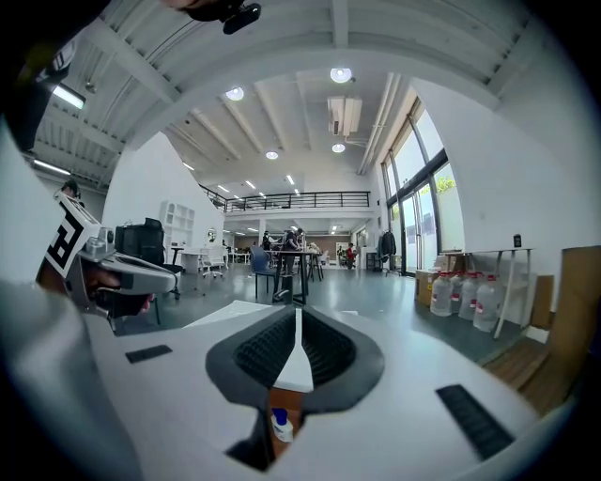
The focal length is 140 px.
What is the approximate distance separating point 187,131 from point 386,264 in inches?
408.10

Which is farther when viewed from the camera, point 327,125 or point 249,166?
point 249,166

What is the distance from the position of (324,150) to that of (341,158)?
912 mm

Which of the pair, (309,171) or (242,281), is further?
(309,171)

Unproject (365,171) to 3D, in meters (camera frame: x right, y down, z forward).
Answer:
(3.031, -3.133, 5.995)

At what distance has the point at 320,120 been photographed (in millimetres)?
4564

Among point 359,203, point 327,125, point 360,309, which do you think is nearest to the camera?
point 360,309

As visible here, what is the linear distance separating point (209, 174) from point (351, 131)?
26.266 feet

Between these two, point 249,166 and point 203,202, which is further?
point 249,166

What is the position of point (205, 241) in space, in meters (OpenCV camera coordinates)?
(-3.250, 0.141, 4.235)

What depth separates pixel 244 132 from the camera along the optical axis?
550.1 cm

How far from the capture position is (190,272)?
3.372 m

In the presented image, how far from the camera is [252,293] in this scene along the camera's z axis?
2310 millimetres

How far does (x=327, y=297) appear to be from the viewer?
225.5 cm

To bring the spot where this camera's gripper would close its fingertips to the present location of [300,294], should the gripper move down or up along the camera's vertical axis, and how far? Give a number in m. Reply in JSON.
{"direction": "down", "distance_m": 0.883}

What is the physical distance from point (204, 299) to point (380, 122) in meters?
6.081

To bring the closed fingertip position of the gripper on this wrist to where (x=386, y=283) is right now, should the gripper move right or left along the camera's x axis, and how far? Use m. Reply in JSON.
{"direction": "right", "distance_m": 2.071}

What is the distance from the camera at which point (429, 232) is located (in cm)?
264.2

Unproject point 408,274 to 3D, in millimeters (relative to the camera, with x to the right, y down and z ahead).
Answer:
(3155, 1100, 3547)

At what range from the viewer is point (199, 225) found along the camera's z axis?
3.990m

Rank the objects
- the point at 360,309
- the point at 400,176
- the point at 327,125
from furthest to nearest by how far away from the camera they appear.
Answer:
the point at 327,125 → the point at 400,176 → the point at 360,309

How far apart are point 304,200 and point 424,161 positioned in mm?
4949

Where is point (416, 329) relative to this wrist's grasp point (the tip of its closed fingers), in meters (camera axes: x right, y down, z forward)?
(1.154, 0.863, 0.925)

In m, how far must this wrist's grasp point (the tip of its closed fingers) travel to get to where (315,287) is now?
2.951

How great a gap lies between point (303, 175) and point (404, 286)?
6372 millimetres

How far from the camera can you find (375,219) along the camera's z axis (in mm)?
5609

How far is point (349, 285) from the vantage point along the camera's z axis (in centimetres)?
308.5
